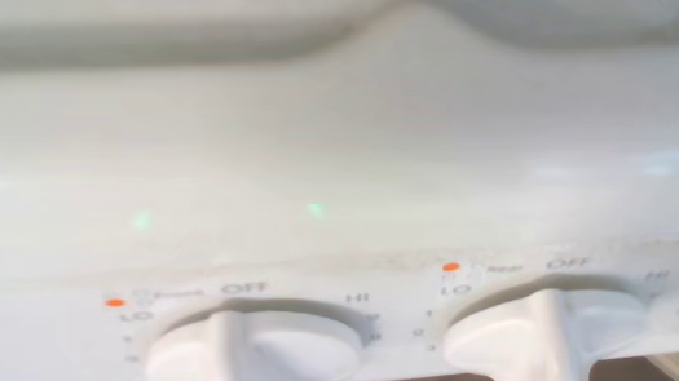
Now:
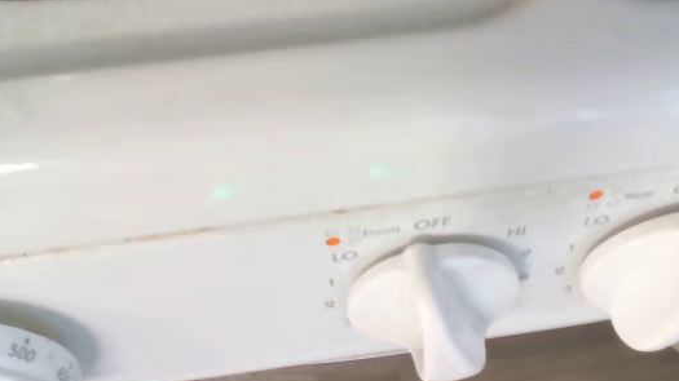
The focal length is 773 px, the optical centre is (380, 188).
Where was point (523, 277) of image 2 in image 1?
[373, 338]
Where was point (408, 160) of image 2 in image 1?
[193, 227]
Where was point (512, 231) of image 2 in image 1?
[352, 298]
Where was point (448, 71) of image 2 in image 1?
[246, 121]
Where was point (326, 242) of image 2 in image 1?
[106, 303]
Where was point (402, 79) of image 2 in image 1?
[183, 126]
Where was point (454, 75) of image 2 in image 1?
[254, 126]
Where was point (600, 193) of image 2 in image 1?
[456, 265]
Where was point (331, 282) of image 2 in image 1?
[127, 339]
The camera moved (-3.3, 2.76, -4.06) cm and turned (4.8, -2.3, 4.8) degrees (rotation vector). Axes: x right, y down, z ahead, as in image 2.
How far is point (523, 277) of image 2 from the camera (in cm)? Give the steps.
Match in image 1: (373, 338)
Lens distortion: small
Without the rotation = (373, 338) rotated by (-4.8, 2.3, -4.8) degrees = (420, 405)
Shift in y = 405 - 277 = 128 px
Pixels from centre = 405 - 188 = 217 px
Depth = (focal length · move down - pixels from centre · move ahead) / shift = (773 · 2.76 - 217 · (-4.06)) / 128 = (2133.48 - (-881.02)) / 128 = 3014.5 / 128 = 23.6 cm
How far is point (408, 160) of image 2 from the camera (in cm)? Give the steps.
Match in image 1: (193, 227)
Lens distortion: small
Without the rotation = (193, 227) rotated by (-4.8, 2.3, -4.8) degrees = (231, 306)
Shift in x = 231 - 408 = -177 px
Pixels from centre = 231 - 380 = -149 px
Depth = (focal length · move right - pixels from centre · move ahead) / shift = (773 · (-3.3) - (-149) · (-4.06)) / (-177) = (-2550.9 - 604.94) / (-177) = -3155.84 / (-177) = 17.8 cm
